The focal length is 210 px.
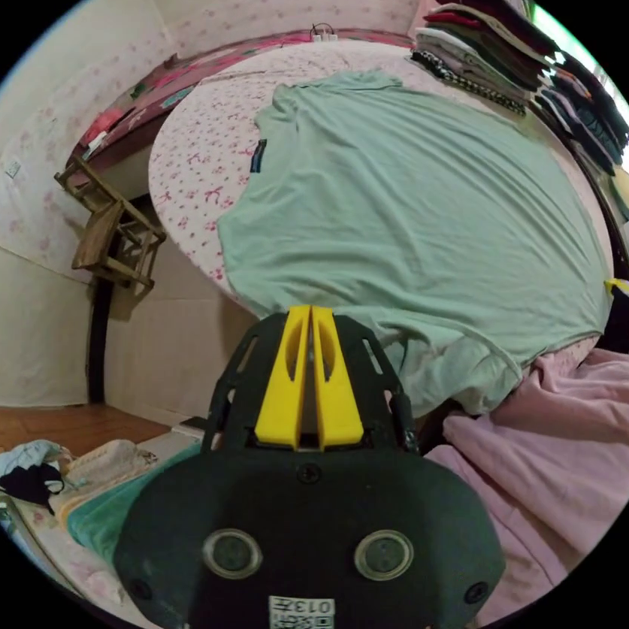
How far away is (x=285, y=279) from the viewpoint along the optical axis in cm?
16.4

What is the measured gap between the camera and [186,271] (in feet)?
3.03

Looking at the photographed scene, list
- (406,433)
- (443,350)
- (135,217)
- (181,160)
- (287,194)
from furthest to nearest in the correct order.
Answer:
(135,217), (181,160), (287,194), (443,350), (406,433)

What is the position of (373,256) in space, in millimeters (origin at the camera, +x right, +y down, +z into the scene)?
(47, -46, 161)

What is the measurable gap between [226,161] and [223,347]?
2.526ft

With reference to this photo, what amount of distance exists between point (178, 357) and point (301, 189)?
96.3 centimetres

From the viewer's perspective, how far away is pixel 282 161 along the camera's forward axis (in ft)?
0.62

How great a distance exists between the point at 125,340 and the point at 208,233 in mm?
1231

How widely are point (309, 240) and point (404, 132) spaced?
0.670 ft

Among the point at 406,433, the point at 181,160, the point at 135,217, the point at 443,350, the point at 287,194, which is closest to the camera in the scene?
the point at 406,433

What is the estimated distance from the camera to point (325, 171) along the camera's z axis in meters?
0.18

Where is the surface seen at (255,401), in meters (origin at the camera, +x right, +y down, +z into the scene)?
(-0.021, 0.031, 0.070)

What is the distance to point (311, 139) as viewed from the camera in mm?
192

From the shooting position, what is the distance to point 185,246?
18.0 centimetres

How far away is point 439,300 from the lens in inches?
5.96

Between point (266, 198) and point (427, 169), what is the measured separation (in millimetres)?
174

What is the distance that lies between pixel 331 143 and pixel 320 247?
13.9cm

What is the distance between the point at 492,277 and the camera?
152 mm

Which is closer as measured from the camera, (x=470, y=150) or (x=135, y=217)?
(x=470, y=150)

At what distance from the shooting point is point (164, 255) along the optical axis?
3.145ft

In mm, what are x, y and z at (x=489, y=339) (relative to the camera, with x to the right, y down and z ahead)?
(144, 21, 138)

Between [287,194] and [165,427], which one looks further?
[165,427]

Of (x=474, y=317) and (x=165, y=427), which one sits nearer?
(x=474, y=317)
